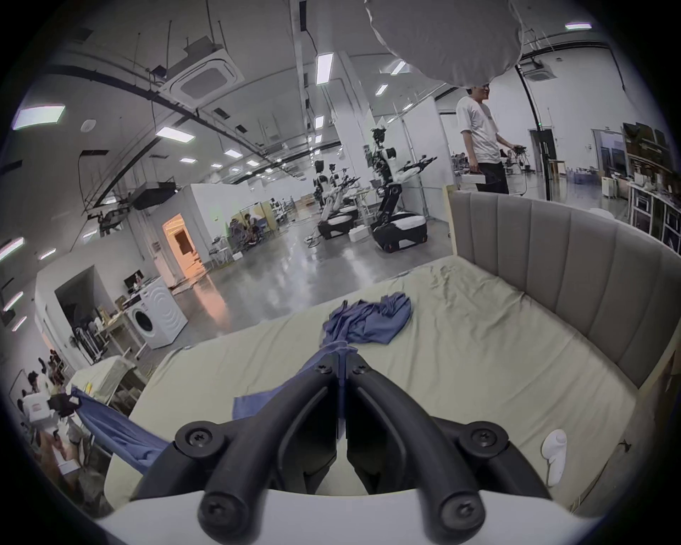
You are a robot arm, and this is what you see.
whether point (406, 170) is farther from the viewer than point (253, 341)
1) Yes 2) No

1) Yes

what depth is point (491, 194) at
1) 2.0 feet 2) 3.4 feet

1) 2.0 feet

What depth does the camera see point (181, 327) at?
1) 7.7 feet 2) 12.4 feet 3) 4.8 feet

1) 7.7 feet

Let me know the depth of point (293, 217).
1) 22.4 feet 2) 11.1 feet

1) 22.4 feet

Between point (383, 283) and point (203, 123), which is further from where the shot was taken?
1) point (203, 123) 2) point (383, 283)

1) point (203, 123)

